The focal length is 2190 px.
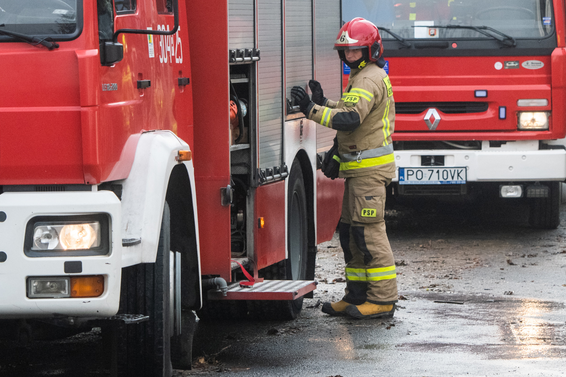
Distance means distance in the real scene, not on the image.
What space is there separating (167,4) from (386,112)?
3.79 meters

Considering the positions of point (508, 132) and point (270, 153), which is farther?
point (508, 132)

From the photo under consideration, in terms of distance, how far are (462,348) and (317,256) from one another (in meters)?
7.63

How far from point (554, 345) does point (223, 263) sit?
6.90 ft

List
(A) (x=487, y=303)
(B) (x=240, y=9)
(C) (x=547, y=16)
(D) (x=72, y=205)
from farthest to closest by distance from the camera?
1. (C) (x=547, y=16)
2. (A) (x=487, y=303)
3. (B) (x=240, y=9)
4. (D) (x=72, y=205)

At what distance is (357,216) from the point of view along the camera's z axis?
1432 cm

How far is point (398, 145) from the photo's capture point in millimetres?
20756

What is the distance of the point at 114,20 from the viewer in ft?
30.3

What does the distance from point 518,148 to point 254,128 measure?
7.89 m

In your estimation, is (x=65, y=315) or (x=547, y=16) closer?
(x=65, y=315)

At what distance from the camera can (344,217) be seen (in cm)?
1483

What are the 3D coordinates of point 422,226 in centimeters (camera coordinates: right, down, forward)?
(145, 40, 2276)

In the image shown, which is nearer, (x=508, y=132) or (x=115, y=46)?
(x=115, y=46)

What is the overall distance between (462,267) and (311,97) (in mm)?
4067

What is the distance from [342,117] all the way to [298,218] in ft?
4.69

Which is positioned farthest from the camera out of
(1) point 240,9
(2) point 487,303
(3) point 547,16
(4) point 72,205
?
(3) point 547,16

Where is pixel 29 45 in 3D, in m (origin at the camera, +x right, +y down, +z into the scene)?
(-1.00, -0.56, 8.62)

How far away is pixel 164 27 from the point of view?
1075 cm

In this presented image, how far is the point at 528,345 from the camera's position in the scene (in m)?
12.6

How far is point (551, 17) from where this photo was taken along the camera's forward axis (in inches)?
775

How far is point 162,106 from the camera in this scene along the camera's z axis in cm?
1036

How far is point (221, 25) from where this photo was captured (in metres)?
11.4

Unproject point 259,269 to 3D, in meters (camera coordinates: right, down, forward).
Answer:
(-0.14, 0.48, 13.03)
